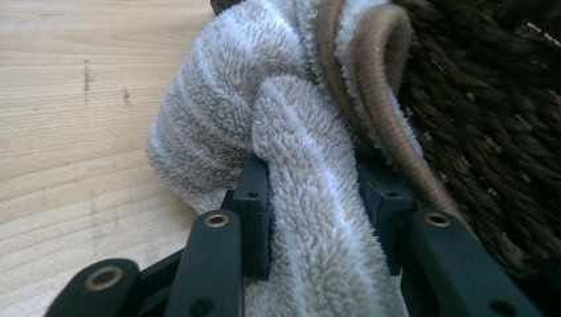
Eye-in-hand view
For the beige-and-white towel @ x=265, y=132 versus the spot at pixel x=117, y=153, the deeper object is the spot at pixel x=117, y=153.
The estimated depth of the spot at pixel x=176, y=304 from the camera is 5 centimetres.
The distance from the beige-and-white towel @ x=265, y=132 to the spot at pixel x=117, y=153 is 10 centimetres.
The distance between the camera and the spot at pixel x=85, y=152 comes out to 15 centimetres.
The camera sees the spot at pixel x=121, y=138 at a depth of 16 centimetres.
Of the spot at pixel x=52, y=139 and the spot at pixel x=249, y=231, the one in front from the camera's view is the spot at pixel x=249, y=231.
Seen from the camera, the spot at pixel x=351, y=138 lies at a depth of 9 centimetres.
From the spot at pixel x=52, y=139 to the spot at pixel x=85, y=152 it is 2 centimetres.
